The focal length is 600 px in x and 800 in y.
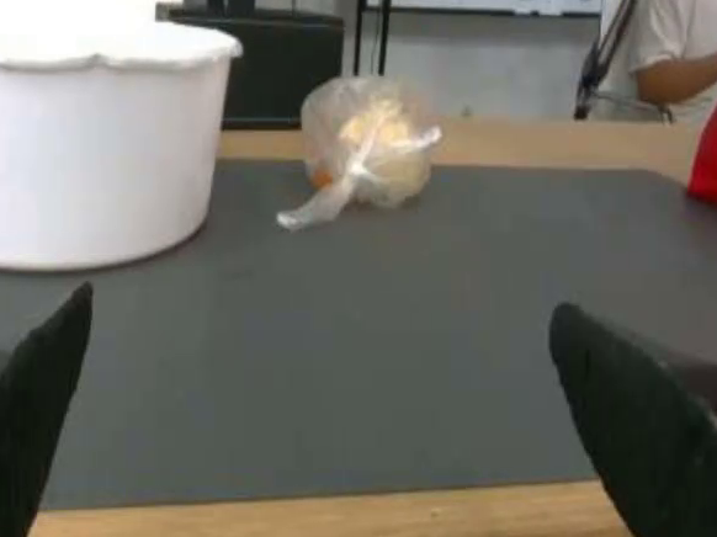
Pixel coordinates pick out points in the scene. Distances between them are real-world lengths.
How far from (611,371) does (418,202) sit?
1.241ft

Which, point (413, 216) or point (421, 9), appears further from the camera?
point (421, 9)

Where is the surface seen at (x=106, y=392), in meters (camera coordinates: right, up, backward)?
(-0.104, -0.038, -0.235)

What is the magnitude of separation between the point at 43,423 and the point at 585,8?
3.44 m

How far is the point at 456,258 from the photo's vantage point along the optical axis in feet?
1.31

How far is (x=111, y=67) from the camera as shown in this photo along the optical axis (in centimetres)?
28.2

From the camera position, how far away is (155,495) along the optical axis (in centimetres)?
19.7

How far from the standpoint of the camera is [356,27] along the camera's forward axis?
2758mm

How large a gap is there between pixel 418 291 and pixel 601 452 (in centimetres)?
23.6

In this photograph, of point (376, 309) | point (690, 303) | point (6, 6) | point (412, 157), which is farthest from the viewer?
point (6, 6)

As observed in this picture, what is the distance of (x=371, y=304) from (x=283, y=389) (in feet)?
0.29

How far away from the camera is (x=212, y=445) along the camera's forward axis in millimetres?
221

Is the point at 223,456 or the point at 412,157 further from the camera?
the point at 412,157

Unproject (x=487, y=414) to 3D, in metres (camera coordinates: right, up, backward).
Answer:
(0.053, -0.046, -0.260)

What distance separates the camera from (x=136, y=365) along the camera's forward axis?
254 mm

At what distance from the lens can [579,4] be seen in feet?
10.42

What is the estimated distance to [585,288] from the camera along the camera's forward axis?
1.241 feet
